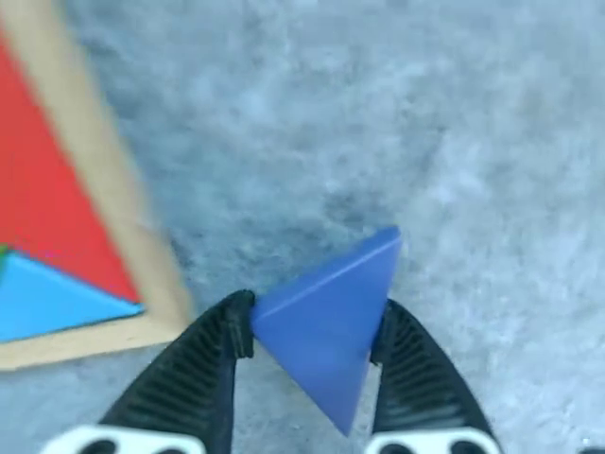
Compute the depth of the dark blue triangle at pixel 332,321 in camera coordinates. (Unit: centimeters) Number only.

11.2

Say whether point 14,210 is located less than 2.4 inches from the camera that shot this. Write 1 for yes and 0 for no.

0

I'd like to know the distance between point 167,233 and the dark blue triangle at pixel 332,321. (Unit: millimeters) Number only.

51

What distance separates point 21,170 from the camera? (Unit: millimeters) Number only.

100

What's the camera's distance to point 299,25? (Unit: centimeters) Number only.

9.3

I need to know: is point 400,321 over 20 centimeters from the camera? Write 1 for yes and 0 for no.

0

